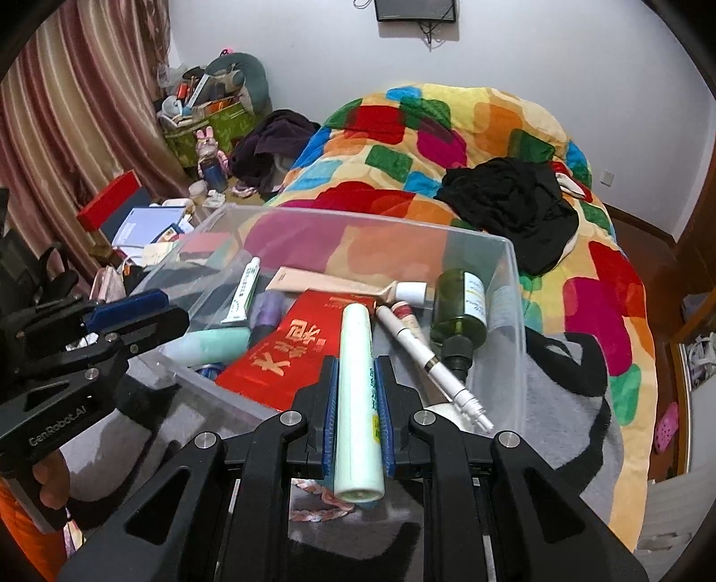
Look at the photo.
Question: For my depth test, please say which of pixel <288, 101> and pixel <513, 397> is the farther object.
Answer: pixel <288, 101>

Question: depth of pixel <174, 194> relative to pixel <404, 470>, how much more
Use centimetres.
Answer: 138.8 cm

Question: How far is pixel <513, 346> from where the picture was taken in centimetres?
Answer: 12.0 cm

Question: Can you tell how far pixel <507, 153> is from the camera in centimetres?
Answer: 57.0 cm

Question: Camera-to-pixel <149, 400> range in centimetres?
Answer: 17.9 cm

